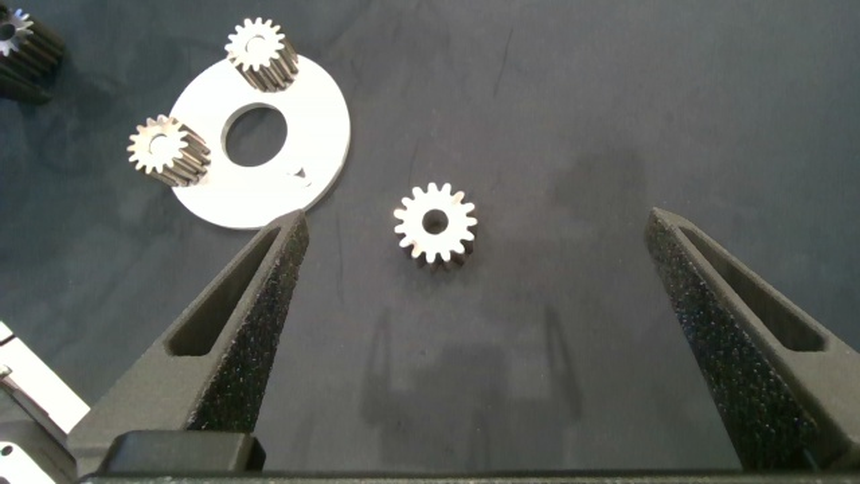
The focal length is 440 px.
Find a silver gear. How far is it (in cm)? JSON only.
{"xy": [261, 53], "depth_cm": 29.5}
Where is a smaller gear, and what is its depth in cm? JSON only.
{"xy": [434, 230], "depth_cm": 27.8}
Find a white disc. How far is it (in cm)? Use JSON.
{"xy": [243, 195], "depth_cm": 30.5}
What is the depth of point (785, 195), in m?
0.280
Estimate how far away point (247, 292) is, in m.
0.091
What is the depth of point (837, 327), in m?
0.259
